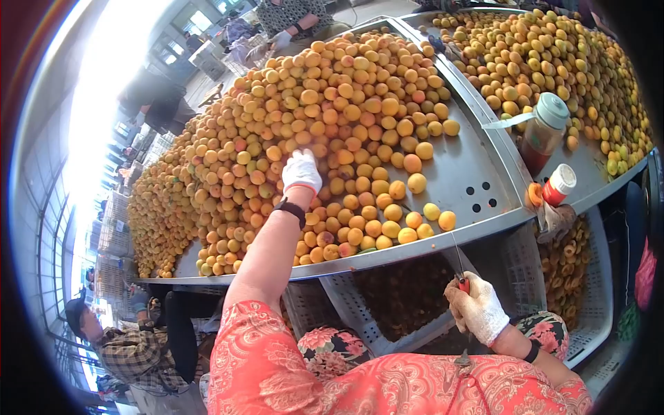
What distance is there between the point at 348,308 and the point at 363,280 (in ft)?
0.634

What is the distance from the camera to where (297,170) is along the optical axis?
437 millimetres

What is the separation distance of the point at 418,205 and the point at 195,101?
4.821m

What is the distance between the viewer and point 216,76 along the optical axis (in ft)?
10.954

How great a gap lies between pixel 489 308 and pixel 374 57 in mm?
612

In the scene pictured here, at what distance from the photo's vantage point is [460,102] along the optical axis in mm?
430

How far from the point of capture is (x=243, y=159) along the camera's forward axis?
539mm

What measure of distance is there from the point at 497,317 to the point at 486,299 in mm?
35

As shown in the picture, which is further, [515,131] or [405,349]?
[405,349]

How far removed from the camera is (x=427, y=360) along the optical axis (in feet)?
0.741

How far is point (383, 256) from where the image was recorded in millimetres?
362

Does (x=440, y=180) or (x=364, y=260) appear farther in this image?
(x=440, y=180)

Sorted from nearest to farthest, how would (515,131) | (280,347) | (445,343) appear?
(280,347) → (515,131) → (445,343)

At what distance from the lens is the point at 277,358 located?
15.4 centimetres

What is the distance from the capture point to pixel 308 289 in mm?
758

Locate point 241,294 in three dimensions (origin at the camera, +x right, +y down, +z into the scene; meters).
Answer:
(-0.120, 0.112, 0.225)

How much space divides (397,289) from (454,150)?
472 millimetres

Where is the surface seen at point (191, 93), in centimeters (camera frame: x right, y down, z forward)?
(-359.5, -271.2, 370.4)

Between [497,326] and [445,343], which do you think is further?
[445,343]

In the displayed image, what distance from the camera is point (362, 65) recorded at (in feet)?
1.500

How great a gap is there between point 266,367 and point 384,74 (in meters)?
0.623

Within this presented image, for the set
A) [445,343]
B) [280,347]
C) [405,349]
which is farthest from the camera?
[445,343]

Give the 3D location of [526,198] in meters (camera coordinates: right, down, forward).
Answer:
(0.345, -0.011, 0.277)
